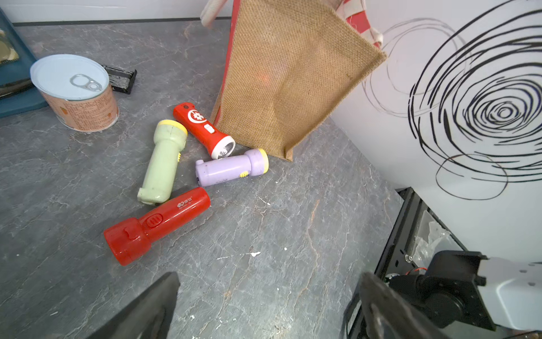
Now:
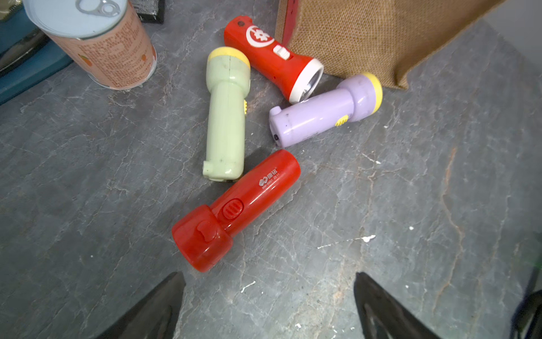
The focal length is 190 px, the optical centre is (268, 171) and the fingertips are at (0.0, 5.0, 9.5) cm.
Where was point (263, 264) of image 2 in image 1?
[172, 268]
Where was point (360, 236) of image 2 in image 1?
[250, 252]
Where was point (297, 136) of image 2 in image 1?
[212, 180]
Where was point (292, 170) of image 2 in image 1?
[203, 200]
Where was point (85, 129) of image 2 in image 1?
[42, 155]
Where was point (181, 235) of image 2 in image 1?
[111, 234]
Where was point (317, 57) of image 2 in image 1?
[234, 134]
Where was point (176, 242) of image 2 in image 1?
[106, 240]
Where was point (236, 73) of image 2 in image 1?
[175, 136]
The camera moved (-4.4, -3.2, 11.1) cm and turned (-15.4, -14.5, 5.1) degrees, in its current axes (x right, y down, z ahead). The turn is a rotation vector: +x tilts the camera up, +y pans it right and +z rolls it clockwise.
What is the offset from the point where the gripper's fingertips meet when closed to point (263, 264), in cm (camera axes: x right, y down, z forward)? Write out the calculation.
Same point in image 1: (172, 268)
Lens distortion: small
Corrected for the turn = (172, 268) rotated by (15.4, 14.5, -5.1) degrees = (238, 210)
Shift in y = 210 - 264 = -54 px
Pixels from centre = 210 - 171 = 39 px
Depth = (focal length * move down - pixels from centre * move ahead) / shift = (190 * (-3.2) - 39 * 11.1) / (-54) = (-608 - 432.9) / (-54) = -1040.9 / (-54) = 19.3 cm
Right of the camera ≈ -0.6 cm
Down from the camera ≈ 8.8 cm
Offset = (right, down, depth) - fingertips = (-0.6, 8.8, 19.3) - (0.0, 5.0, 9.5) = (-0.6, 3.8, 9.8) cm
Would the fingertips close on that exact spot? no
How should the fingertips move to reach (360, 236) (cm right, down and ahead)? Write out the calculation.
Same point in image 1: (250, 252)
Lens distortion: small
Corrected for the turn = (250, 252) rotated by (15.4, 14.5, -5.1) degrees = (303, 196)
Shift in x = 303 - 360 = -57 px
Pixels from centre = 303 - 268 = 35 px
Depth = (focal length * move right - pixels from centre * move ahead) / shift = (190 * (-4.4) - 35 * 11.1) / (-57) = (-836 - 388.5) / (-57) = -1224.5 / (-57) = 21.5 cm
Right of the camera ≈ 10.4 cm
Down from the camera ≈ 6.9 cm
Offset = (right, down, depth) - fingertips = (10.4, 6.9, 21.5) - (0.0, 5.0, 9.5) = (10.4, 1.9, 12.0) cm
Would the fingertips close on that exact spot? no
